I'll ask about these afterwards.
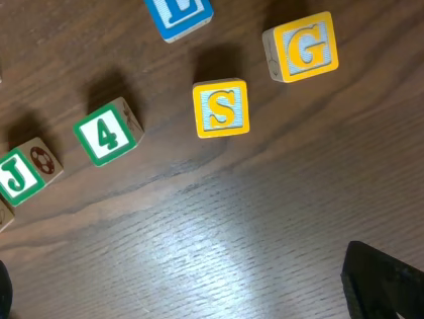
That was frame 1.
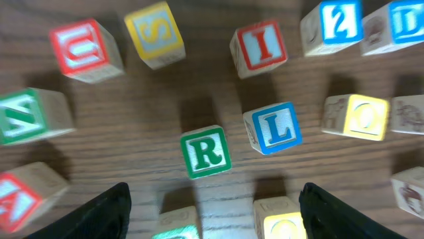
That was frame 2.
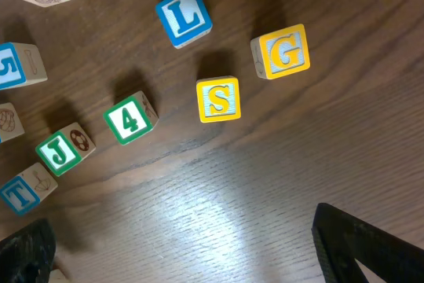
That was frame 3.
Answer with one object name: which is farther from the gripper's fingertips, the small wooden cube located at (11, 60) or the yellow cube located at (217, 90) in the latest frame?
The small wooden cube.
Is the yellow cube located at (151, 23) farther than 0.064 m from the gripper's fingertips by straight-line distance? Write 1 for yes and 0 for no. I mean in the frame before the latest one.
1
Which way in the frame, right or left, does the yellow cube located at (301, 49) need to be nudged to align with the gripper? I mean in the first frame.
Left.
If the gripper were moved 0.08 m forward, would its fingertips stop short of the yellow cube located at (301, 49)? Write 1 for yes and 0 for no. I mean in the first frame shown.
1
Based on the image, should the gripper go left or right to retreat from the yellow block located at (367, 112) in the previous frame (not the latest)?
Left.
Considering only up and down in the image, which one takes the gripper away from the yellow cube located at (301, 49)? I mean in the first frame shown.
Down.
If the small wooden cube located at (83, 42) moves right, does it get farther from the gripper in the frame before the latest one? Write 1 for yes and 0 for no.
0
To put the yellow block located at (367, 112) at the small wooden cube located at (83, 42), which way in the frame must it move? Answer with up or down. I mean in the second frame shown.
Up.
